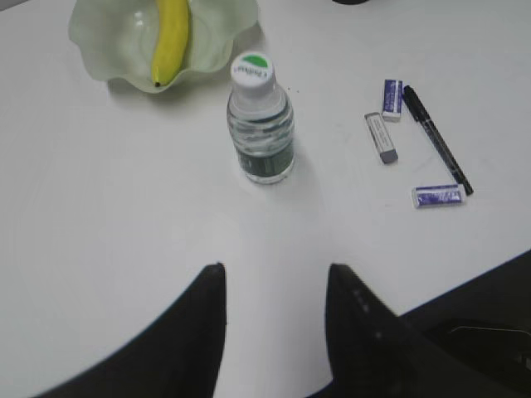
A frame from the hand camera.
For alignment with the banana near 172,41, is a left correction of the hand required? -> yes
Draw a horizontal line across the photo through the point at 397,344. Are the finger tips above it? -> Yes.
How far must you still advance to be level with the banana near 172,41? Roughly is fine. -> To be level with the banana near 172,41, the gripper must still advance 40 cm.
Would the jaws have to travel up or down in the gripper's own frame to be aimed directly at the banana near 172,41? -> For pointing at the banana near 172,41, the required vertical shift in the gripper's own frame is up.
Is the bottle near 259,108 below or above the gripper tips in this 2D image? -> In the 2D image, the bottle near 259,108 is above the gripper tips.
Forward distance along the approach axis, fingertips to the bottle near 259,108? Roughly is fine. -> In the gripper's forward direction, the gap from the tips to the bottle near 259,108 measures 21 cm.
